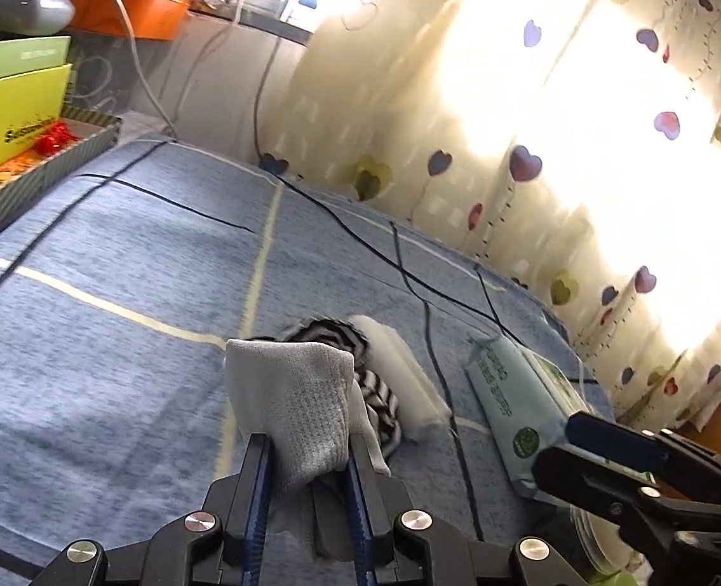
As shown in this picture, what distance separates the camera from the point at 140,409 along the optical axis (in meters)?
0.159

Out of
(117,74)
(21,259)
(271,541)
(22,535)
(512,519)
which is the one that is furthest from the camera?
(117,74)

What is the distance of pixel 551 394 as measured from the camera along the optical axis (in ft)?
0.912

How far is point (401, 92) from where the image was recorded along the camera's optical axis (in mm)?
505

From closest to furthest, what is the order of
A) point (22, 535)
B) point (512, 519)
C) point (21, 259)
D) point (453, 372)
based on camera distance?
point (22, 535), point (21, 259), point (512, 519), point (453, 372)

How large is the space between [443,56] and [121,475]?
598 millimetres

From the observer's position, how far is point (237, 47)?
513mm

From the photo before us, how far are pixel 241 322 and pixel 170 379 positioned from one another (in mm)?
73

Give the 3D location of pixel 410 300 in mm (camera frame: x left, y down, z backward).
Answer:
(-50, 7, -393)

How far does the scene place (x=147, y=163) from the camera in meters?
0.362

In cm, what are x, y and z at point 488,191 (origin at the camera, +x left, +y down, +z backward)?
(-22.1, -17.6, -63.2)

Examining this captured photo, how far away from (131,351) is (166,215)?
0.158 m

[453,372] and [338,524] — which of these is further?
[453,372]

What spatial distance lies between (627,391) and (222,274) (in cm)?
103.7

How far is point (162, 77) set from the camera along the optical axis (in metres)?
0.513

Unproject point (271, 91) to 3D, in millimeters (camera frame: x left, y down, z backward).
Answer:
(119, -304, -516)

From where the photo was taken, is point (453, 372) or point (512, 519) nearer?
point (512, 519)

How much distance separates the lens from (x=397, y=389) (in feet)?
0.829

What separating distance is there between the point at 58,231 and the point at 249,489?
0.806 ft

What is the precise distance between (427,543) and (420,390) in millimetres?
192

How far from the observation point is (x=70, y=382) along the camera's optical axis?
0.146 metres

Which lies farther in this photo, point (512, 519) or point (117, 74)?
point (117, 74)

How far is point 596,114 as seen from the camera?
1.852 feet
